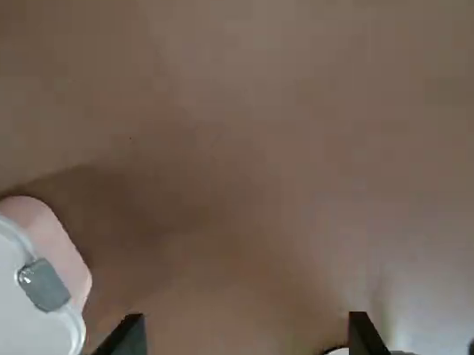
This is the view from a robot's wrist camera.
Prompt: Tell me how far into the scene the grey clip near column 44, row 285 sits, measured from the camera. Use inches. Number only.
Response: 16.7

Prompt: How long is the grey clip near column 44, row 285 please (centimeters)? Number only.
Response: 7.0

